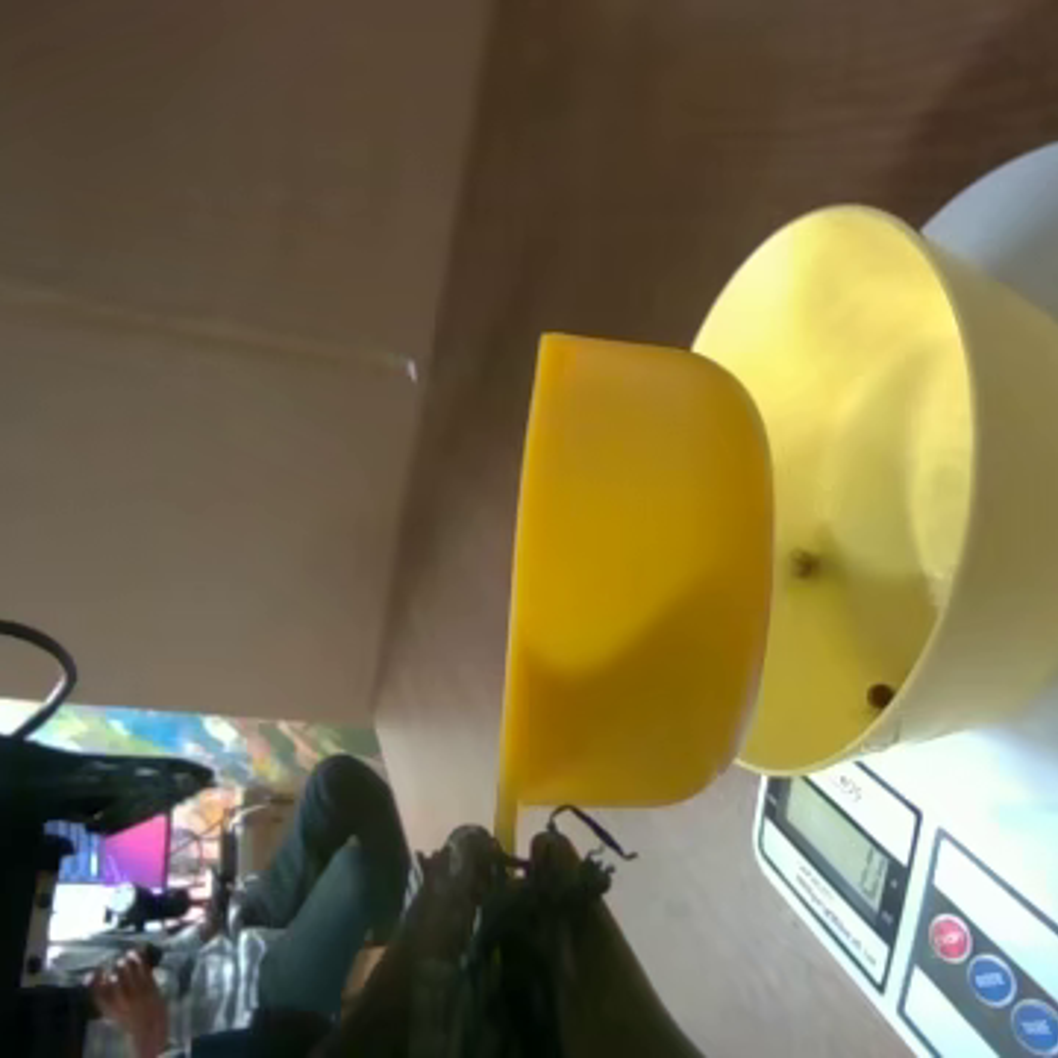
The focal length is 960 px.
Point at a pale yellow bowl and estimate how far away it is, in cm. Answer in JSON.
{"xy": [924, 386], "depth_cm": 22.7}
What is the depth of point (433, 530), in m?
0.87
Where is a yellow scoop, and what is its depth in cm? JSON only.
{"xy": [642, 515], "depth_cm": 10.8}
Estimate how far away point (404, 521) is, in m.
0.98
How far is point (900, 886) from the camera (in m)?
0.25
